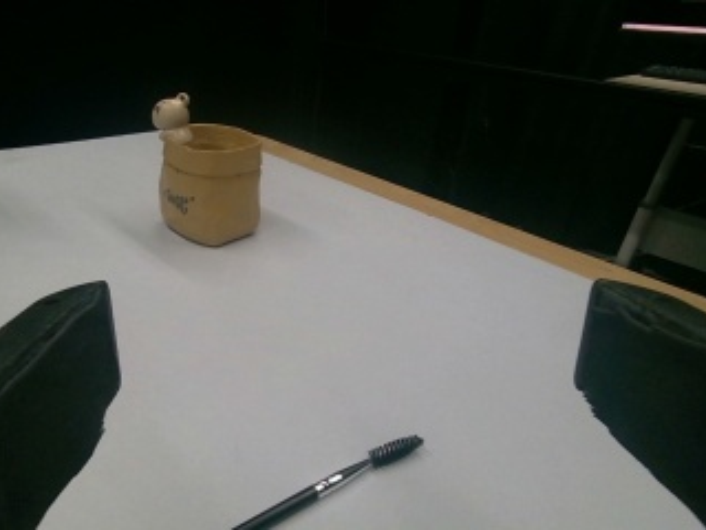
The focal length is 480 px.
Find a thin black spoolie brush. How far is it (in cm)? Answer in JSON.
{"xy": [391, 451], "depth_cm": 21.0}
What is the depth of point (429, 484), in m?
0.202
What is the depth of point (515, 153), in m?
1.577
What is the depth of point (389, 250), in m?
0.399
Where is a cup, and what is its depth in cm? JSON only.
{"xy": [210, 179], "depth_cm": 34.9}
